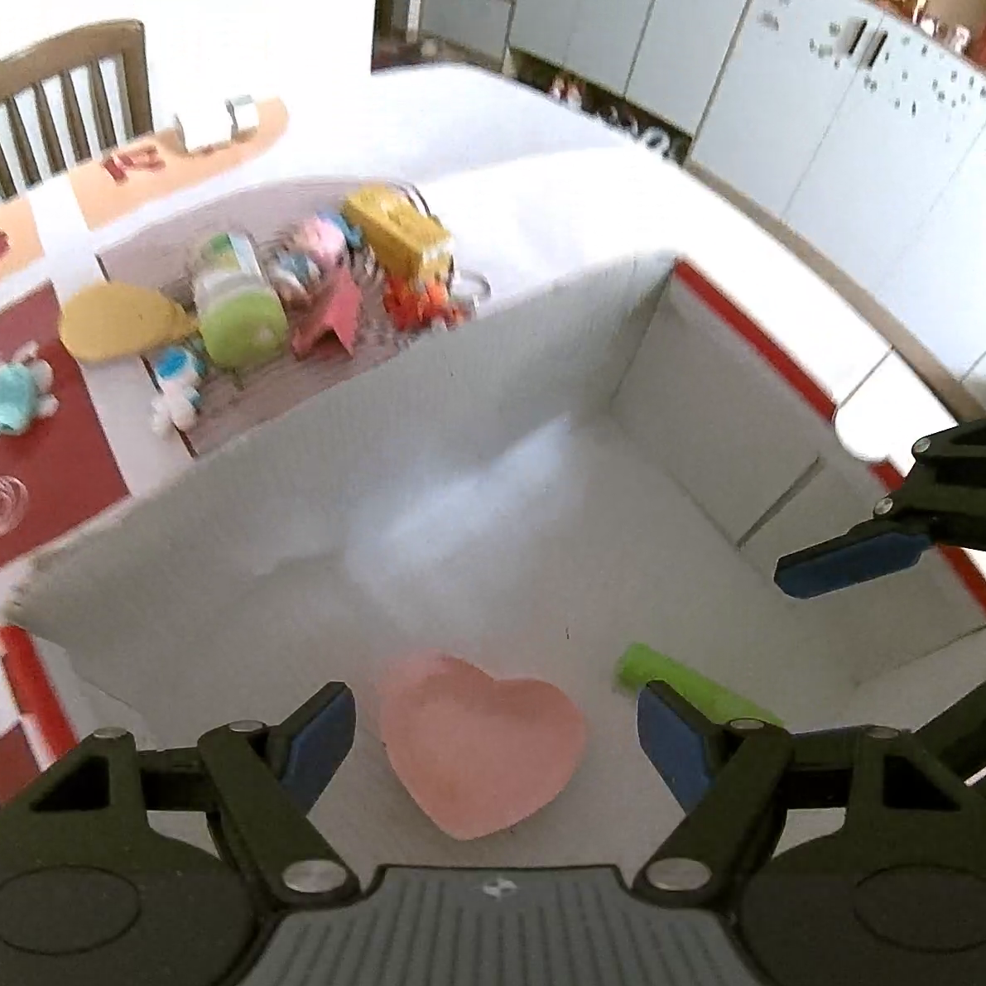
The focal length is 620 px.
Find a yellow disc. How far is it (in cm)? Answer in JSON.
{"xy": [120, 321], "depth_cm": 28.4}
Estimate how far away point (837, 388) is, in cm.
38.0
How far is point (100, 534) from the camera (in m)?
0.14
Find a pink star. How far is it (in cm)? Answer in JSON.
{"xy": [331, 317], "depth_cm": 30.5}
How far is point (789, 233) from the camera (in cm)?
174.1
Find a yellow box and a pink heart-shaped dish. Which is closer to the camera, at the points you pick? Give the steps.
Yellow box: pixel (397, 230), depth ≈ 33.2 cm
Pink heart-shaped dish: pixel (484, 747), depth ≈ 21.8 cm
Compare the depths: 21.8 < 33.2
Answer: pink heart-shaped dish
